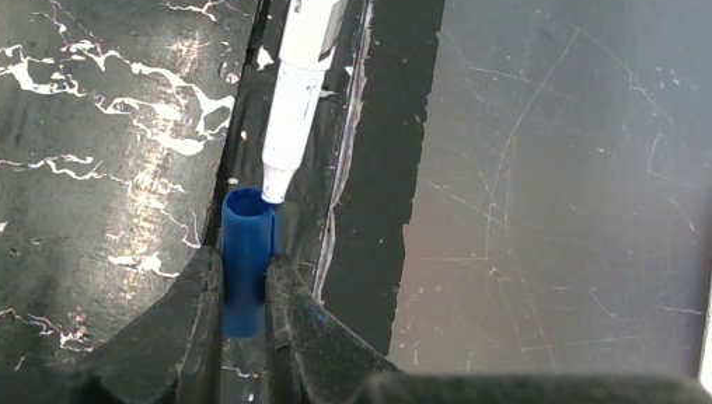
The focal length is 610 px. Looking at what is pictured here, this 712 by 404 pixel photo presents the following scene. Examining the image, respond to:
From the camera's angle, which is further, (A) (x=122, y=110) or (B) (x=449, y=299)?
(B) (x=449, y=299)

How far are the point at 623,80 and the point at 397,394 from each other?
1.714 ft

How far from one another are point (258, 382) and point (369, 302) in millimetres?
80

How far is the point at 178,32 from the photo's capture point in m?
0.311

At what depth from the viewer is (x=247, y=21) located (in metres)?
0.334

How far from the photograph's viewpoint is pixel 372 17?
379 mm

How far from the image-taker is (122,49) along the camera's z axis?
11.58 inches

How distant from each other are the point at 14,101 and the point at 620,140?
427mm

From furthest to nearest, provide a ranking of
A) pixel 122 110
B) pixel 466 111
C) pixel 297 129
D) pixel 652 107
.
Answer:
pixel 652 107 → pixel 466 111 → pixel 122 110 → pixel 297 129

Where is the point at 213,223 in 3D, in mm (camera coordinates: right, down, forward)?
(-76, 12, 315)

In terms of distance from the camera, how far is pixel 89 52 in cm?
28.5

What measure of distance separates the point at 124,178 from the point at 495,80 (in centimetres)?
26.2

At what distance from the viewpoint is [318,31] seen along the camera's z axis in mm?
106

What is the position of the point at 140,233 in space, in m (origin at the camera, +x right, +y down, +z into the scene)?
(-0.108, 0.016, 0.293)

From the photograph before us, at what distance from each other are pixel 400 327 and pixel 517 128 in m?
0.165

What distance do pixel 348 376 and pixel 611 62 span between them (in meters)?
0.483

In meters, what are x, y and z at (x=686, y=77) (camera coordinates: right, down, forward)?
(0.269, -0.103, 0.548)

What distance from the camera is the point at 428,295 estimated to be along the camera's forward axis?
0.386 metres

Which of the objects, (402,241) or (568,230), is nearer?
(402,241)

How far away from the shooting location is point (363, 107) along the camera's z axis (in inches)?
14.59

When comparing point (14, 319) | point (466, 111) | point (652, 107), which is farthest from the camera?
point (652, 107)

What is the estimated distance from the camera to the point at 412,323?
0.378m
